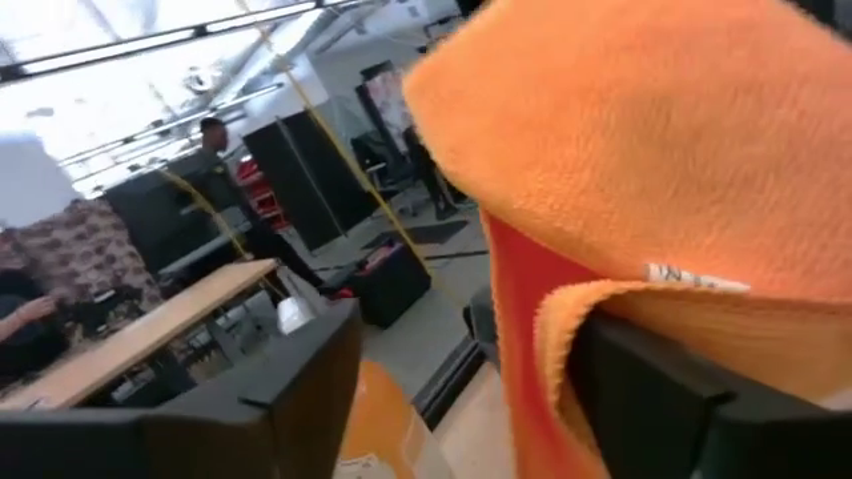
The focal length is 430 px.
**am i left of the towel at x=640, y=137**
Yes.

